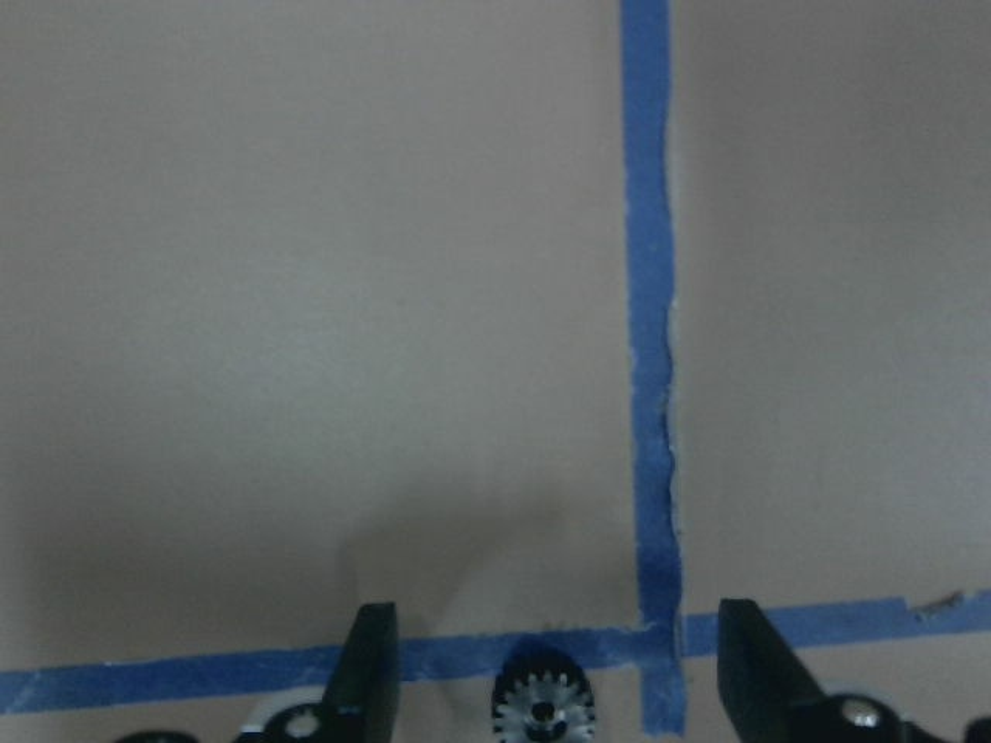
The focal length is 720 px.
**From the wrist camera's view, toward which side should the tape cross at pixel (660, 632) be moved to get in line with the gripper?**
left

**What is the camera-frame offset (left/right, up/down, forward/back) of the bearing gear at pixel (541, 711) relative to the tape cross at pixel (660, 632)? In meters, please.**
0.027 metres to the left; 0.015 metres down; 0.005 metres back

